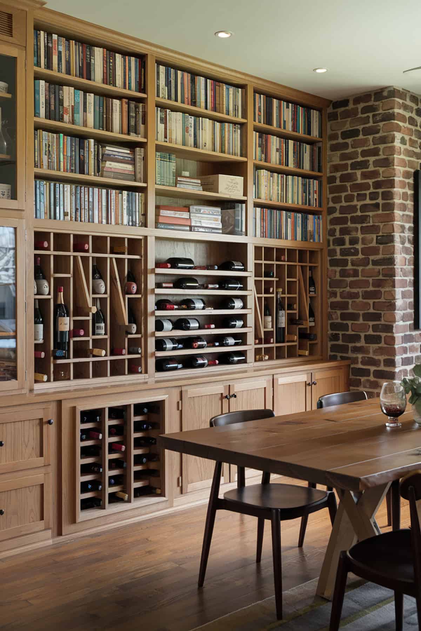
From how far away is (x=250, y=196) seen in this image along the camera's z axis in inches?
209

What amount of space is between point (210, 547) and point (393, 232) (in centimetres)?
304

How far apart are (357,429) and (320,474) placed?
2.77ft

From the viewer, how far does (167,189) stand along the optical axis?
4.78 meters

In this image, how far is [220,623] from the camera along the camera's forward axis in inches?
113

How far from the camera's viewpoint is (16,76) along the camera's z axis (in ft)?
12.7

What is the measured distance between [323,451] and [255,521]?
1.82 m

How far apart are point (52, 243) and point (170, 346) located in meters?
1.14

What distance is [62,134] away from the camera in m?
4.25

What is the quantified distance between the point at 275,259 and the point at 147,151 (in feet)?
5.20

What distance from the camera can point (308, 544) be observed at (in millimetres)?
3848

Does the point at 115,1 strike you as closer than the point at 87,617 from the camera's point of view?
No

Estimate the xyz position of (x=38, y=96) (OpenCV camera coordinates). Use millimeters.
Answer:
(-1038, -1316, 4055)

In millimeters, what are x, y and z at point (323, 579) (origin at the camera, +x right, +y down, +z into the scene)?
(522, 1219, 3111)

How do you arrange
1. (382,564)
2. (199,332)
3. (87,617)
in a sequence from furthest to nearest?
1. (199,332)
2. (87,617)
3. (382,564)

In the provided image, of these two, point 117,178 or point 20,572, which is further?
point 117,178

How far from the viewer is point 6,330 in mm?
3826

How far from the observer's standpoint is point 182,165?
17.1ft

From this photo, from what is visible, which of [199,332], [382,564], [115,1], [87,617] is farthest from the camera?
[199,332]

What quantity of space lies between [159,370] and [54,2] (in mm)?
2419

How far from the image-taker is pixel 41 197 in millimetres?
4059

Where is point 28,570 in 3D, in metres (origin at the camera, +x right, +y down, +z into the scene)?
(-0.94, 1.33, 3.50)
